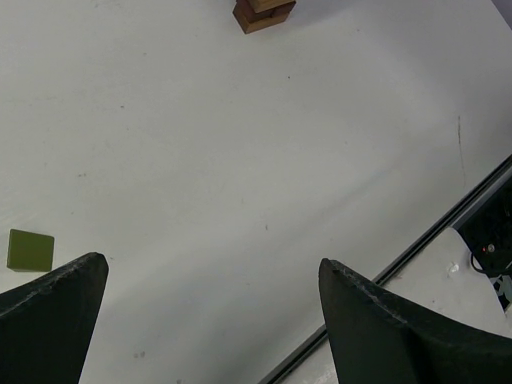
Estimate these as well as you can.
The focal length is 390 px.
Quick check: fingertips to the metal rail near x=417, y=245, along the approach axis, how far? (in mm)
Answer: about 183 mm
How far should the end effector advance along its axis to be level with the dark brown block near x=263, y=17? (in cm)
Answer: about 35.7 cm
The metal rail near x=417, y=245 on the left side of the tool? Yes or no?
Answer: no
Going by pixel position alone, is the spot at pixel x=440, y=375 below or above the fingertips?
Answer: below
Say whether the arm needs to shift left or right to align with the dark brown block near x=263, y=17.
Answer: right
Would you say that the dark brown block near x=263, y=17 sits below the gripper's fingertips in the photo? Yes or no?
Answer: no
